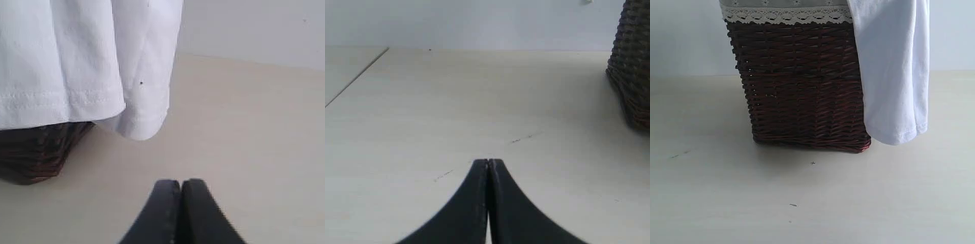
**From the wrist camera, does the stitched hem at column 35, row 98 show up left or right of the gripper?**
left

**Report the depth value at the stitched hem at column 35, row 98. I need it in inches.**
around 9.7 in

